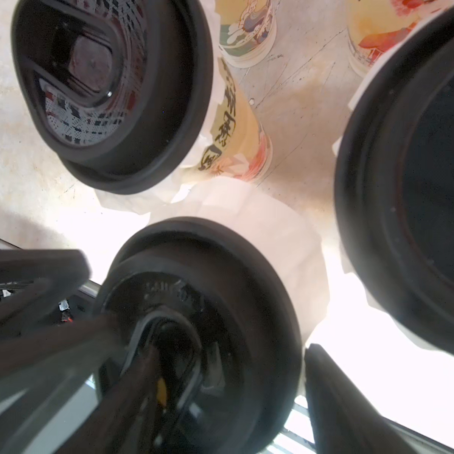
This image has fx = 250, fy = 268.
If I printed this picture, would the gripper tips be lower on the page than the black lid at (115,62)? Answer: Yes.
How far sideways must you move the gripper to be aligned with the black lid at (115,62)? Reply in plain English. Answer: My estimate is 4.1 centimetres to the left.
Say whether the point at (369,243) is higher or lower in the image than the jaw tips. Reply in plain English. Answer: The point at (369,243) is higher in the image.
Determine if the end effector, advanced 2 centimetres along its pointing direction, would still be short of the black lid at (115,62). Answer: yes
